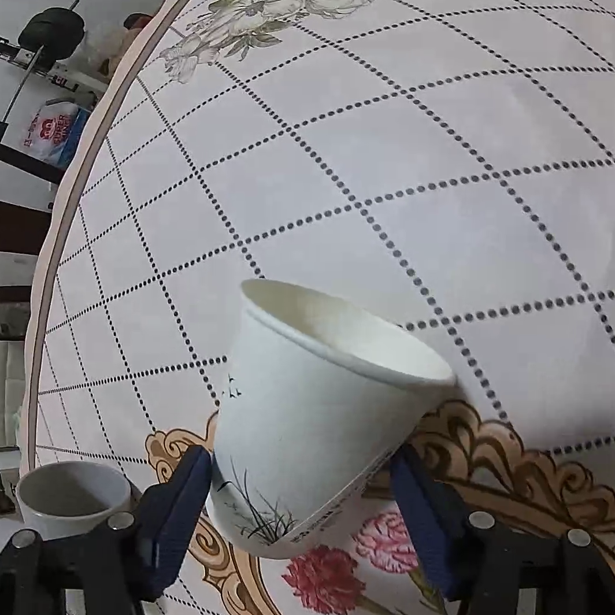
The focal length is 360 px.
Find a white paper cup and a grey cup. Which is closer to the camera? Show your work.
White paper cup: at (320, 422), depth ≈ 9.5 cm
Grey cup: at (71, 497), depth ≈ 23.1 cm
Comparison: 9.5 < 23.1
Closer to the camera: white paper cup
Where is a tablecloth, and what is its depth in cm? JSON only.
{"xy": [412, 167], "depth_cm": 14.6}
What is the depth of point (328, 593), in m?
0.169
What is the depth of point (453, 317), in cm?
14.2
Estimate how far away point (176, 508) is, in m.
0.084
